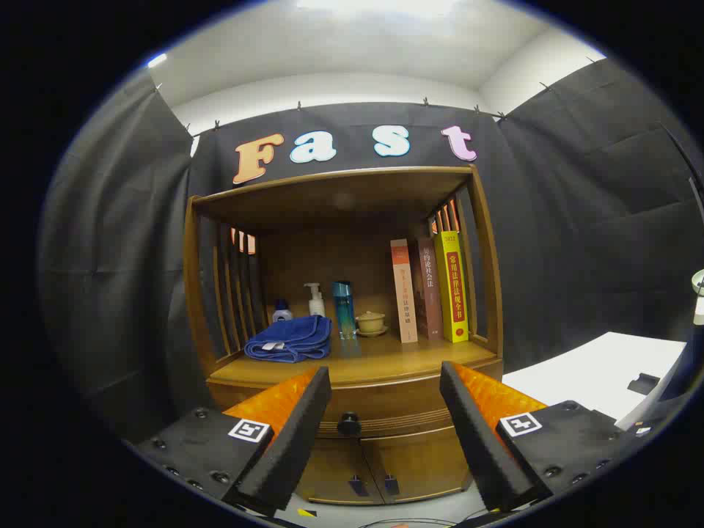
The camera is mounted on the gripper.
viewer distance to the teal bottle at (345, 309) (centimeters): 68.4
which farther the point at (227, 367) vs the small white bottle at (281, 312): small white bottle at (281, 312)
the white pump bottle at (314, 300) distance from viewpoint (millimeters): 712
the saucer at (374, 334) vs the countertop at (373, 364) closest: countertop
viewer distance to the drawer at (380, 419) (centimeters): 33.1
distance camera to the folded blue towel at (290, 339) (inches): 19.8
